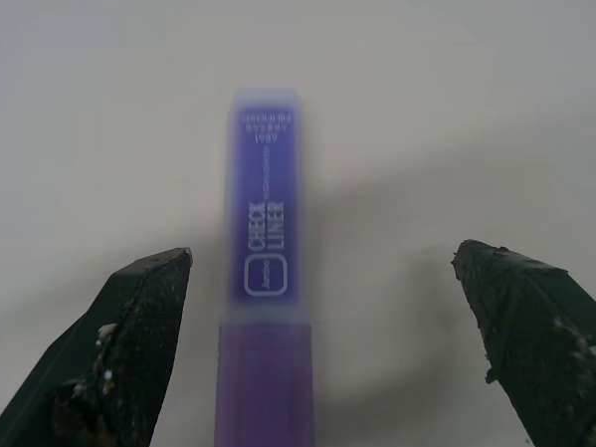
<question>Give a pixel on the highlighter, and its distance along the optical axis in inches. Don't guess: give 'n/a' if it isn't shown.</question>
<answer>[266, 283], 4.3 inches</answer>
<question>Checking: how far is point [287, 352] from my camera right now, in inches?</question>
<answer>Close to 4.1 inches.</answer>
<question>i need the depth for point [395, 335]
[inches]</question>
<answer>4.4 inches from the camera.</answer>
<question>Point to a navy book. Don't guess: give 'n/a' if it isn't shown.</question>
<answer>n/a</answer>
